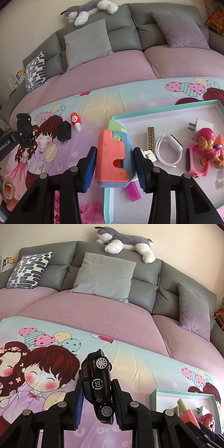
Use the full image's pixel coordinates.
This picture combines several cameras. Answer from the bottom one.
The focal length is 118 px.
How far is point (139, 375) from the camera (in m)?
0.306
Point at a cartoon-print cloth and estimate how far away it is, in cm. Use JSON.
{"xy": [1, 374], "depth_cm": 22.0}
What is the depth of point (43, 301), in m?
0.576
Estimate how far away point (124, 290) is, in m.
0.713
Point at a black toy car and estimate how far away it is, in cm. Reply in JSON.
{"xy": [99, 385], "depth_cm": 10.1}
